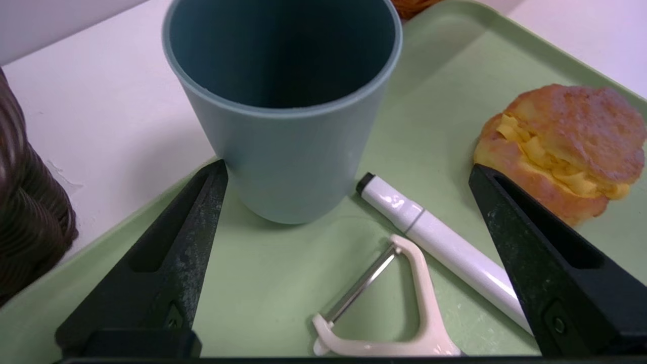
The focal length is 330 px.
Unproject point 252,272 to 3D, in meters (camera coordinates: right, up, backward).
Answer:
(-0.037, -0.046, -0.171)

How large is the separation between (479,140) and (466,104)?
0.045m

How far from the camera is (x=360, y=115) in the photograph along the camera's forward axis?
98 millimetres

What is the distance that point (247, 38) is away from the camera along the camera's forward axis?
0.131 meters

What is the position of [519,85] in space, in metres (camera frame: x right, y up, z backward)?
(0.145, 0.073, -0.238)

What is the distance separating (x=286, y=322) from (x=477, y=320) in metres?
0.096

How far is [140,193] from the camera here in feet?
0.623

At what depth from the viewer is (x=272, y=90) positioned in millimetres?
158

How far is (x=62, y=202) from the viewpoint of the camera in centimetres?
15.8

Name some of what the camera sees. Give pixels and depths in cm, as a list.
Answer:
- slim white pen [454,252]: 16.5 cm
- teal-grey plastic cup [298,152]: 9.7 cm

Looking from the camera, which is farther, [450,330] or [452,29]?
[452,29]

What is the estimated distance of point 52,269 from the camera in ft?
0.530

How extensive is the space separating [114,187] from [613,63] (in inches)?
14.58

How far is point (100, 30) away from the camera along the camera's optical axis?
24.9 cm

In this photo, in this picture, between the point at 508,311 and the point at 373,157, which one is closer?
the point at 508,311

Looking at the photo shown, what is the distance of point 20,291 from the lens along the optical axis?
0.500 feet

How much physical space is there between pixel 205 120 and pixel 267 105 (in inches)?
2.81

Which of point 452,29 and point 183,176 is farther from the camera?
point 452,29
